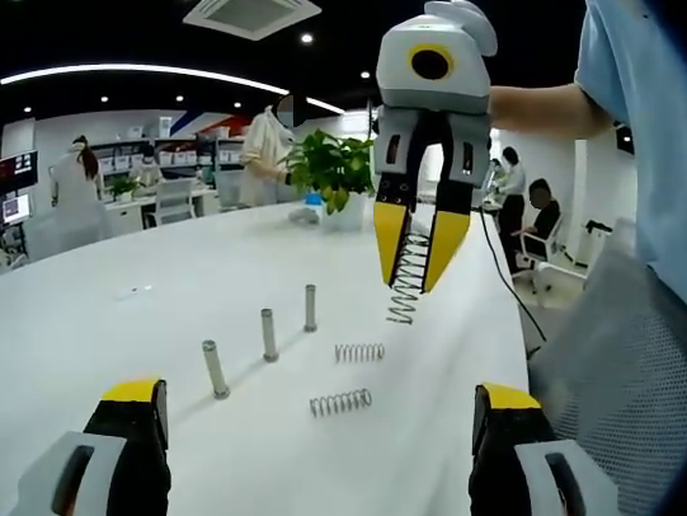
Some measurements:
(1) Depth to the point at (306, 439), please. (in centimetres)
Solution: 17.1 centimetres.
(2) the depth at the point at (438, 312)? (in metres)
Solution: 0.378 metres.
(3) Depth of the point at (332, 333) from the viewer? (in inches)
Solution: 12.5 inches.
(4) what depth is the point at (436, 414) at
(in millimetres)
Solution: 196 millimetres.
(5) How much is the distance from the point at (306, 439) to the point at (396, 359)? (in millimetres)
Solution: 137 millimetres.
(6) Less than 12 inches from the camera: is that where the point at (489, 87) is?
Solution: Yep.
